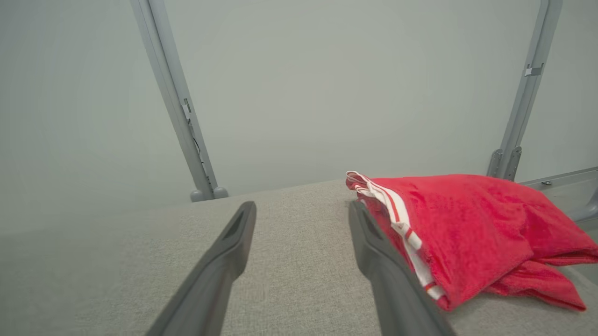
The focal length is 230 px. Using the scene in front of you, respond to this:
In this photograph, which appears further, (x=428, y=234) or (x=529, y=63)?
(x=529, y=63)

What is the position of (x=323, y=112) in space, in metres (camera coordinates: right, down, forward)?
(0.072, -0.208, 0.648)

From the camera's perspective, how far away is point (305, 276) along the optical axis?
22.4cm

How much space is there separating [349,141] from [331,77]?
0.190 m

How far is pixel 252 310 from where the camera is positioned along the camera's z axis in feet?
0.646

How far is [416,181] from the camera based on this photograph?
267mm

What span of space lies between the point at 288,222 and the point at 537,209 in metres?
0.267

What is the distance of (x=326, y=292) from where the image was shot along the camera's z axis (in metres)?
0.207

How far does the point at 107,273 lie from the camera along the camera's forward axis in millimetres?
249

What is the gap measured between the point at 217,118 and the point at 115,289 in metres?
0.489

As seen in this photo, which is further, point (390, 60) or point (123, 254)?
point (390, 60)

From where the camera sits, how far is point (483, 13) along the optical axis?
577 millimetres

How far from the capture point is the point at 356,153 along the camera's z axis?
0.717m

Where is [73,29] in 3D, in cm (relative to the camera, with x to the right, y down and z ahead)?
(-51.4, -36.0, 49.7)

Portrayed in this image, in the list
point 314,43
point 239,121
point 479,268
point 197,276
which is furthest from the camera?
point 239,121

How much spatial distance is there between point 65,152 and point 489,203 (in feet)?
3.027

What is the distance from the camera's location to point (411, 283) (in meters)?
0.067

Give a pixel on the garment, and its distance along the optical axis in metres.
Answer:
[471,223], 0.204 metres
